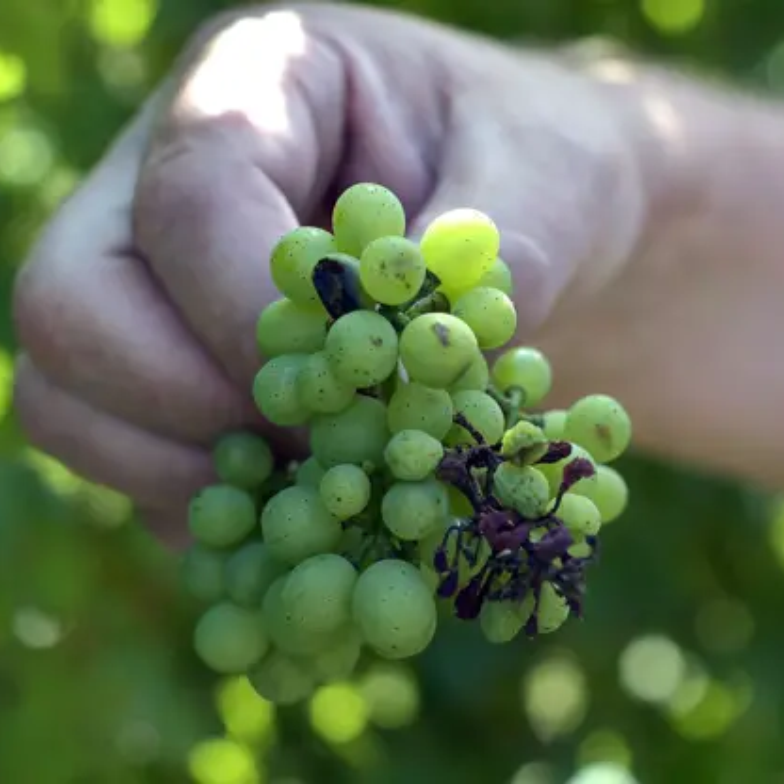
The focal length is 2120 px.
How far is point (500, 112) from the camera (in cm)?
38.2
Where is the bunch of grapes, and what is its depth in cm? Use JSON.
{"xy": [394, 462], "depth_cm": 29.9}
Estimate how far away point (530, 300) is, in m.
0.35
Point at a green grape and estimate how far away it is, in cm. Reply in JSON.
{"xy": [394, 609], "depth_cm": 29.3}
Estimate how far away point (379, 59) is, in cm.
38.2
